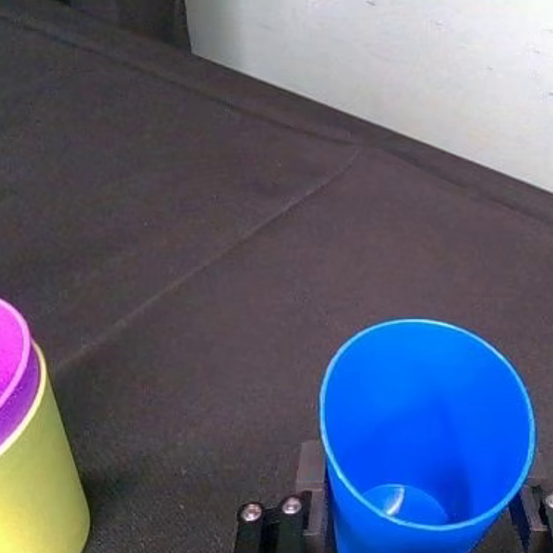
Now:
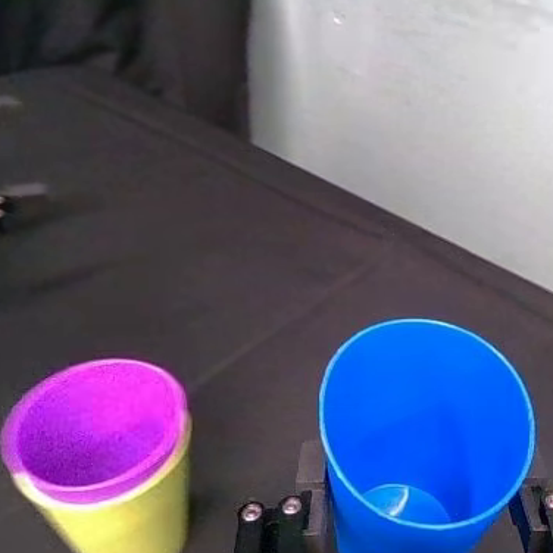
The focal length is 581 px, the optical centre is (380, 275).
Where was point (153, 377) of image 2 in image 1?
[0, 310]
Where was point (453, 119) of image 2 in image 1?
[425, 18]
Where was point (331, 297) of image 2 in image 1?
[288, 215]
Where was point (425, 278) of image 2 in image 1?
[402, 187]
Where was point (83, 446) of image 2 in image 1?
out of view
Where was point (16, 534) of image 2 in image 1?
out of view
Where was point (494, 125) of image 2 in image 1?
[473, 20]
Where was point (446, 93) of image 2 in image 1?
out of view
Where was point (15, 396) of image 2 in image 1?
out of view
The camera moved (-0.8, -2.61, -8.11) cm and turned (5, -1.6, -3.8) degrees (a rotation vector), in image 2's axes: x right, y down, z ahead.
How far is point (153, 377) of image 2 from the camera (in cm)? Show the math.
In image 1: (0, 310)
Lens distortion: small
With the camera's turn undone = (0, 310) rotated by (-5, 1.6, 3.8) degrees = (17, 336)
Disparity in x = 17 − 153 = -136 px
Pixels from centre = 17 − 380 = -363 px
Depth = (focal length × move right − pixels from centre × move ahead) ÷ disparity = (581 × (-0.8) − (-363) × (-8.11)) ÷ (-136) = (-464.8 − 2943.93) ÷ (-136) = -3408.73 ÷ (-136) = 25.1 cm
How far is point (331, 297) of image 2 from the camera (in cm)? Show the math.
In image 1: (288, 215)
Lens distortion: small
With the camera's turn undone = (288, 215) rotated by (-5, 1.6, 3.8) degrees = (307, 261)
Disparity in y = 261 − 297 = -36 px
Pixels from centre = 261 − 275 = -14 px
Depth = (focal length × move down − pixels from centre × move ahead) ÷ disparity = (581 × (-2.61) − (-14) × (-8.11)) ÷ (-36) = (-1516.41 − 113.54) ÷ (-36) = -1629.95 ÷ (-36) = 45.3 cm
